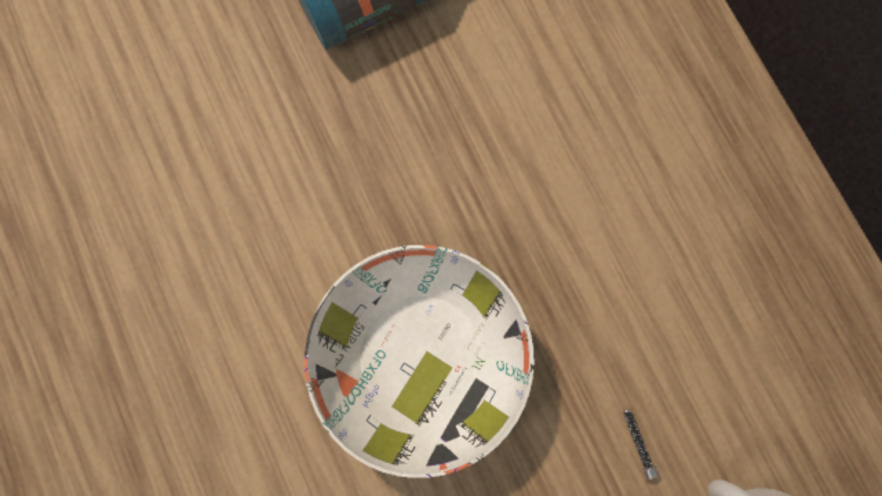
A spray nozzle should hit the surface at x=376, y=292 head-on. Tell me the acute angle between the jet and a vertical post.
roughly 49 deg
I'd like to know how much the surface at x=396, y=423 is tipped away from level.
roughly 41 deg
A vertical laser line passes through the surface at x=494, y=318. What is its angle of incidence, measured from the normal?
roughly 52 deg
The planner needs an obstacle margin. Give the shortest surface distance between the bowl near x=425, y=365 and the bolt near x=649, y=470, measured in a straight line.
roughly 70 millimeters
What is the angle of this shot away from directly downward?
roughly 10 deg
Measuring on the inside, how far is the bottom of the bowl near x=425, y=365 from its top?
roughly 46 millimeters
